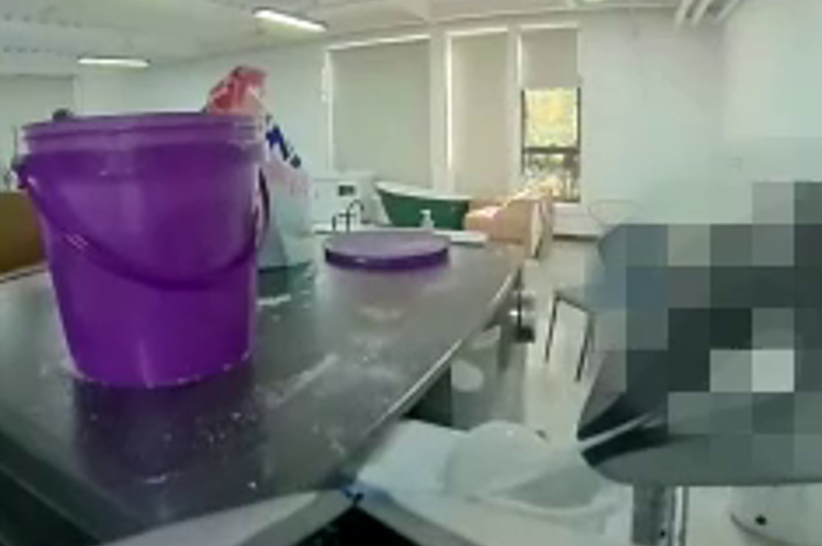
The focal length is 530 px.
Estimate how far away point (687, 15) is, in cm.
382.6
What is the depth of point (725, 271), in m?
0.153
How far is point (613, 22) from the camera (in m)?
4.048
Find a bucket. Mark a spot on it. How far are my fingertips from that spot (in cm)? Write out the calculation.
Where the fingertips would meet: at (380, 477), depth: about 11.0 cm
Bucket: at (148, 204), depth: about 28.5 cm
Ahead = object depth - fingertip depth = 28.5 - 11.0 = 17.5 cm
Right of the fingertips: about -11.7 cm
Down from the fingertips: about -7.0 cm
Straight-line distance = sqrt(ahead^2 + right^2 + down^2) = sqrt(17.5^2 + (-11.7)^2 + (-7.0)^2) = 22.2 cm
